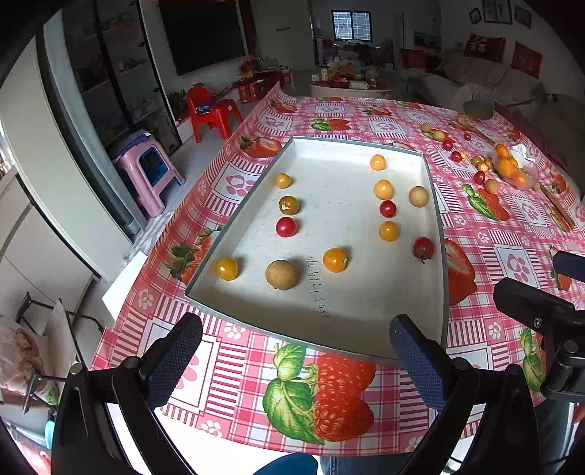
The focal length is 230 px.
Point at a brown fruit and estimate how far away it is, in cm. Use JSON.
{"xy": [282, 274], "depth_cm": 18.6}
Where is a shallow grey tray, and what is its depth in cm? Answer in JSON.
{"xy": [437, 234], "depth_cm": 19.4}
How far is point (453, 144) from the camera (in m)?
0.370
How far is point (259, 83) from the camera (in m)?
2.532
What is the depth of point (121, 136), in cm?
110.0
